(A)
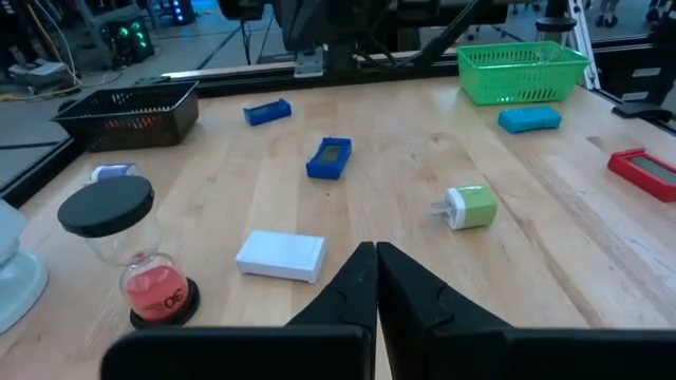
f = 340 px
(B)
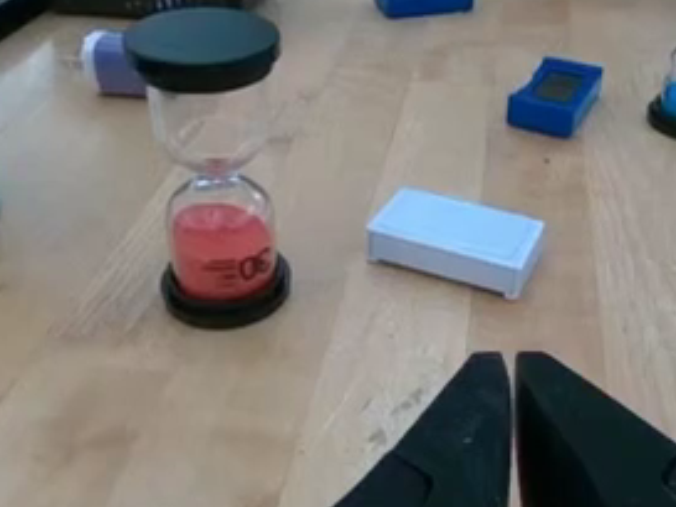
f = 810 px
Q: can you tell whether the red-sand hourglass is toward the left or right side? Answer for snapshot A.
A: left
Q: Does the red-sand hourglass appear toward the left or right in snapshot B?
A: left
